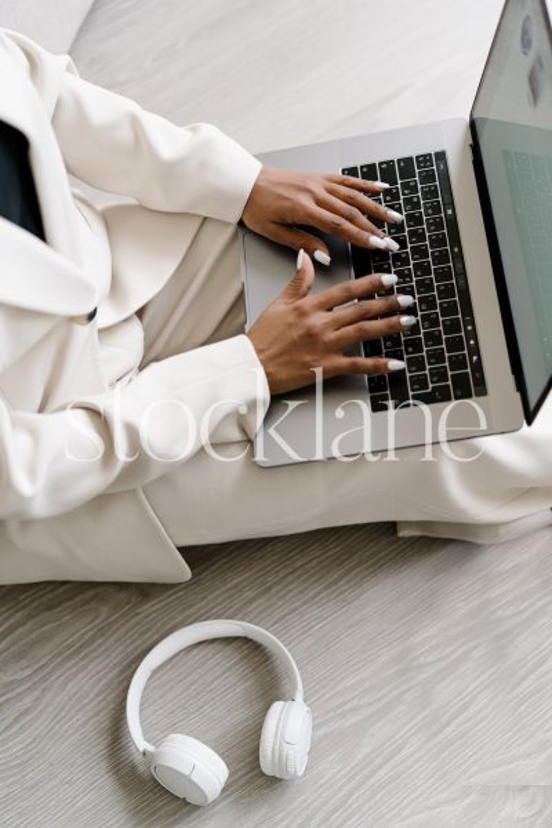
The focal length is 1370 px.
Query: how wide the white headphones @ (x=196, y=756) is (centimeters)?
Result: About 17.5cm
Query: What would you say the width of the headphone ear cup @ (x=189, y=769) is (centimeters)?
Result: About 7.5cm
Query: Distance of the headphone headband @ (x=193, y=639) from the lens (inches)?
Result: About 58.5in
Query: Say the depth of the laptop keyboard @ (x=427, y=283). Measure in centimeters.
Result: About 132.4cm
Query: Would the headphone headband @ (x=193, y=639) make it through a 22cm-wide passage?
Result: Yes
